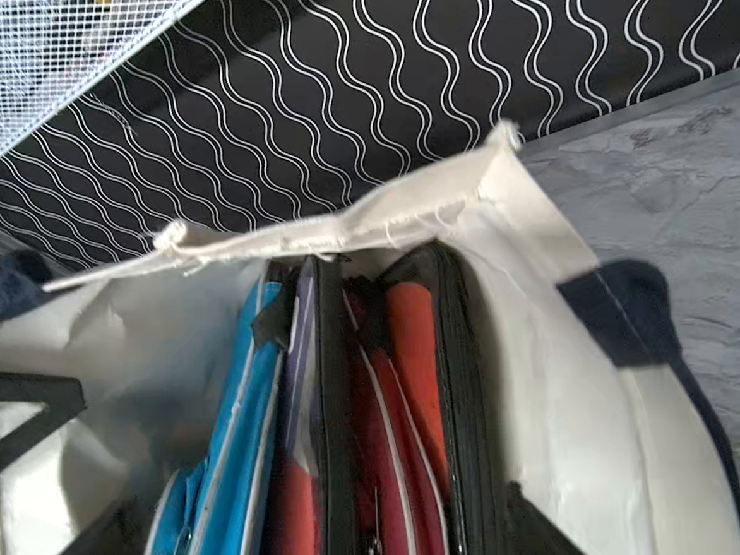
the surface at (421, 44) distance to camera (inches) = 16.6
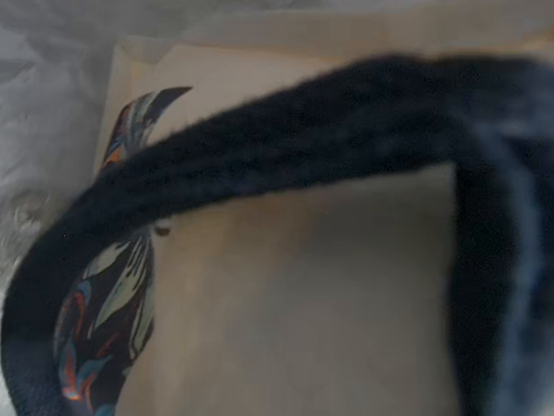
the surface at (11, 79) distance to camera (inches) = 9.9
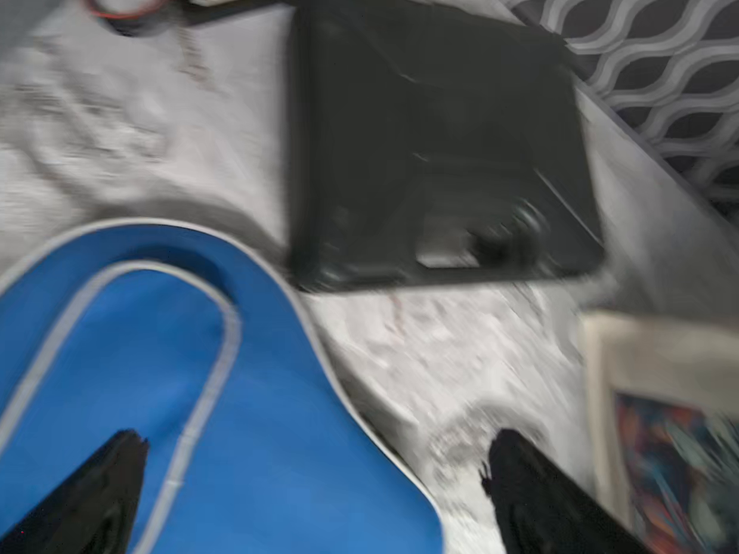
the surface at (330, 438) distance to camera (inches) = 9.3
